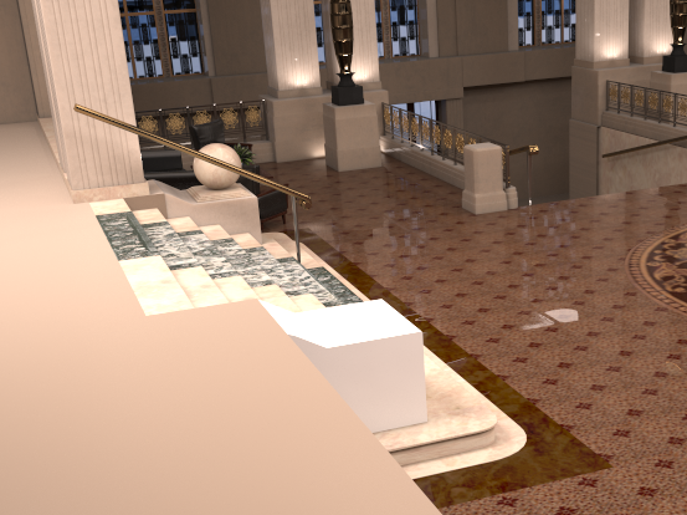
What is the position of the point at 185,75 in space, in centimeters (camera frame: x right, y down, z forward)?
(-341, -393, 2507)

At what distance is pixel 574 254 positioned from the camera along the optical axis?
11822 mm

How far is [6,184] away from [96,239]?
3152 mm

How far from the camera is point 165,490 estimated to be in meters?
5.01

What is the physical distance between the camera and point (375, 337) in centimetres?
727

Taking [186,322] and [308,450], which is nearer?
[308,450]

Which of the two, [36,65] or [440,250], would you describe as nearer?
[440,250]

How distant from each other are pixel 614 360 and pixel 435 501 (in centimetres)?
272

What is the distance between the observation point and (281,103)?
18017 millimetres

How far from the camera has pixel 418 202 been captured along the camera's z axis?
14.8 metres

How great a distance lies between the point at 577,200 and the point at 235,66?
12209mm

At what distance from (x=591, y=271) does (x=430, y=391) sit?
377 centimetres

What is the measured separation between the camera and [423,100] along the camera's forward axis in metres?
25.8

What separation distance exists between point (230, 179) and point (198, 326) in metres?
4.80

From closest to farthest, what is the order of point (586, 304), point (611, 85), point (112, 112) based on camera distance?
point (586, 304), point (112, 112), point (611, 85)

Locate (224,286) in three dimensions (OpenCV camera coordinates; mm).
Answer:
(-960, 247, 9063)

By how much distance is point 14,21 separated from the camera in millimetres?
16895

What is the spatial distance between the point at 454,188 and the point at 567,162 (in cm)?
1329

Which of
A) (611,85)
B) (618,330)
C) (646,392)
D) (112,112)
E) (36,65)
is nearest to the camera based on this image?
(646,392)

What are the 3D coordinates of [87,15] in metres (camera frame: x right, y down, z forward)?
(-2.39, -2.25, 10.96)

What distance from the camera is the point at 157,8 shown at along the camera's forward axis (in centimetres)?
2458

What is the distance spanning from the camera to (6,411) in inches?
240

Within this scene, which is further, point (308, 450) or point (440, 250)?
point (440, 250)
